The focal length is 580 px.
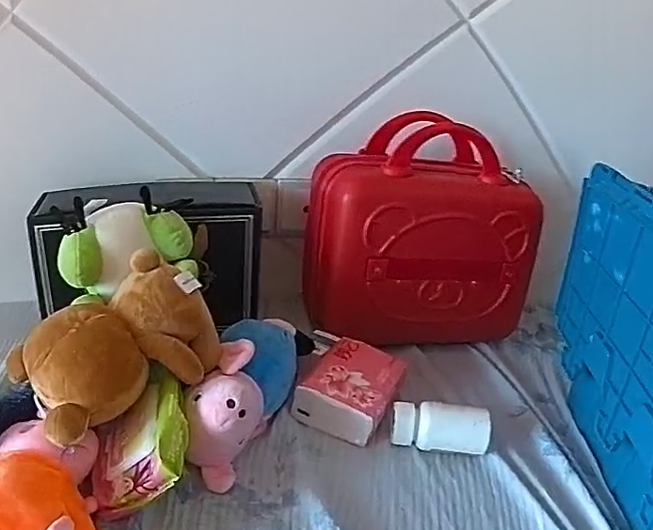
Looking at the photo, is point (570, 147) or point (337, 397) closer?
point (337, 397)

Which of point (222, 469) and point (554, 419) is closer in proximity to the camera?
point (222, 469)

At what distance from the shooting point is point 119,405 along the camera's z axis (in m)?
0.454

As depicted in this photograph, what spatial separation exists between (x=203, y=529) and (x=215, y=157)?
0.482 metres

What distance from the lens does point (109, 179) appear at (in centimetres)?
73.4

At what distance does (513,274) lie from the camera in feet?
2.361

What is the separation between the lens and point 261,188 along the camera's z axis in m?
0.776

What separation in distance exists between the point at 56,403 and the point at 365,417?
28.9cm

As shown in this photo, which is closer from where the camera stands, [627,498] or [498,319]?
[627,498]

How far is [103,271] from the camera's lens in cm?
55.1

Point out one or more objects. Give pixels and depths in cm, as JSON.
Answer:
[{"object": "orange-dressed pink plush pig", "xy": [21, 528], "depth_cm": 33.0}]

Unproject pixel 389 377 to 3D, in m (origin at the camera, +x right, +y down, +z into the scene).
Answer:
(0.067, 0.117, 0.602)

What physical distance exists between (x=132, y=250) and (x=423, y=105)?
17.38 inches

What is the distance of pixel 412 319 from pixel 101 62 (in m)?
0.504

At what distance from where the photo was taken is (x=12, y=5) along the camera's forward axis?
23.90 inches

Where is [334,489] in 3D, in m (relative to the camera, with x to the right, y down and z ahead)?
(0.010, 0.204, 0.504)

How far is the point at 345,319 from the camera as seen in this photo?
2.258ft

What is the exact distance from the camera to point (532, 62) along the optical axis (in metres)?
0.769
